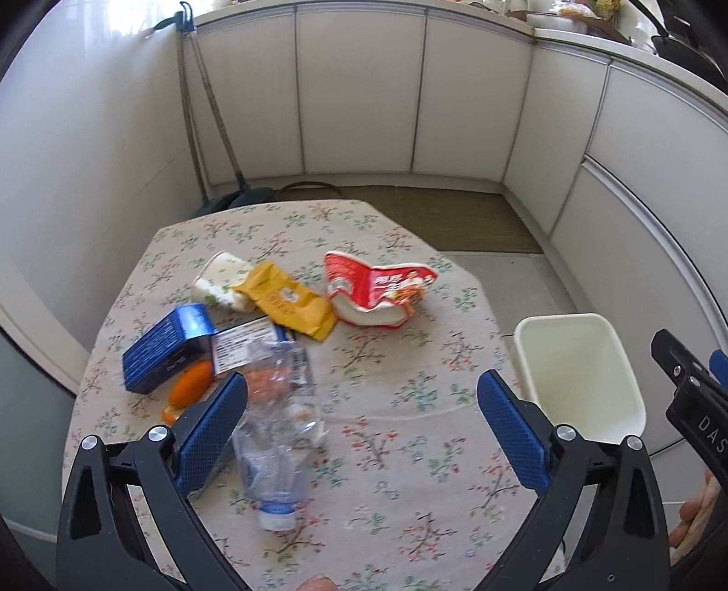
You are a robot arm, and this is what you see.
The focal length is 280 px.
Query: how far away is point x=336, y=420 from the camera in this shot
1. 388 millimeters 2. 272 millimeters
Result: 2
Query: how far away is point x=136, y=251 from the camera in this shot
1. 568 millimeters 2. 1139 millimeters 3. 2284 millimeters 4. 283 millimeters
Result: 1
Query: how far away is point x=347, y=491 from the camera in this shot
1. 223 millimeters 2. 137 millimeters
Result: 1
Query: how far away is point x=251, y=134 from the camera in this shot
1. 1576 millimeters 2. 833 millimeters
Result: 2
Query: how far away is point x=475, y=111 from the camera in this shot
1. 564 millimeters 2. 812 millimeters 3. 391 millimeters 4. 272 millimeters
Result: 2
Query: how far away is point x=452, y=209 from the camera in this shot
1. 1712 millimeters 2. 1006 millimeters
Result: 2
